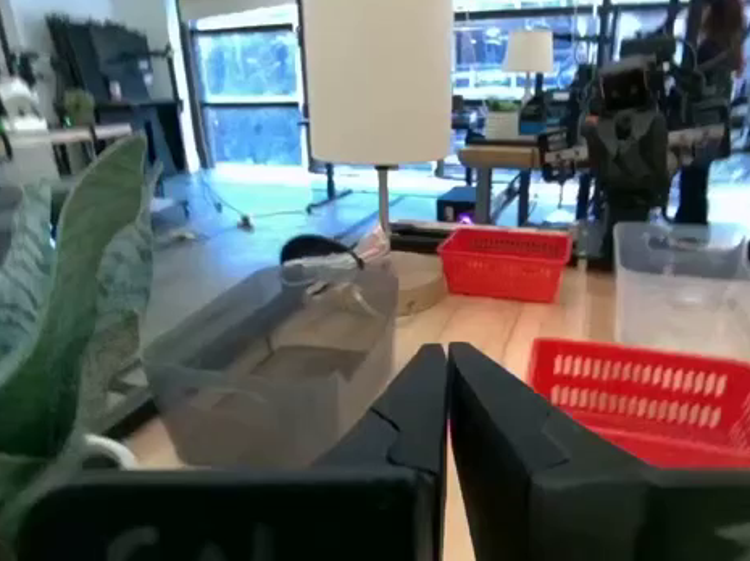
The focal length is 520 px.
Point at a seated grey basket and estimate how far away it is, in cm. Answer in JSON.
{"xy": [289, 358], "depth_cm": 49.0}
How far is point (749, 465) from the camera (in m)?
0.269
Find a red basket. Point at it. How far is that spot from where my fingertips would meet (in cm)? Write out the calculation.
Where the fingertips would meet: at (445, 368), depth ≈ 11.0 cm
Red basket: at (500, 263), depth ≈ 61.2 cm
Forward = object depth − fingertip depth = 61.2 − 11.0 = 50.2 cm
Right of the fingertips ≈ 11.1 cm
Down from the fingertips ≈ -3.5 cm
Straight-line distance = √(forward² + right² + down²) = √(50.2² + 11.1² + (-3.5)²) = 51.5 cm
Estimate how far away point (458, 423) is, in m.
0.089
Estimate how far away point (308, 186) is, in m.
5.259
